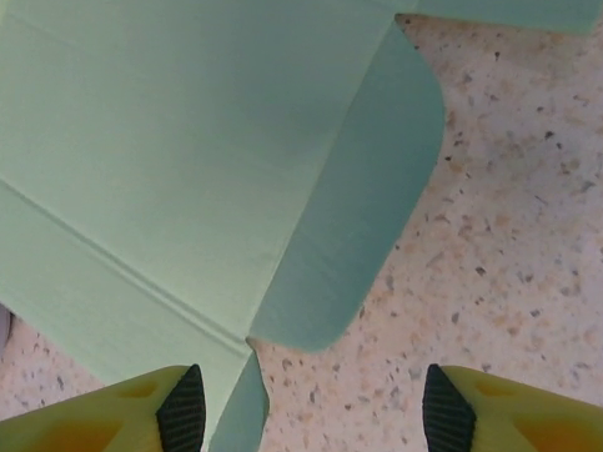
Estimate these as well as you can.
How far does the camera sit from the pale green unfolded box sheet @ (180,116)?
About 15.3cm
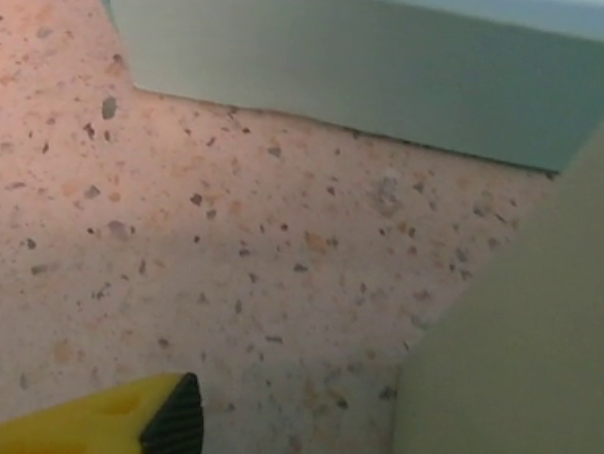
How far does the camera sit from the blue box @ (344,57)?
About 11.3cm
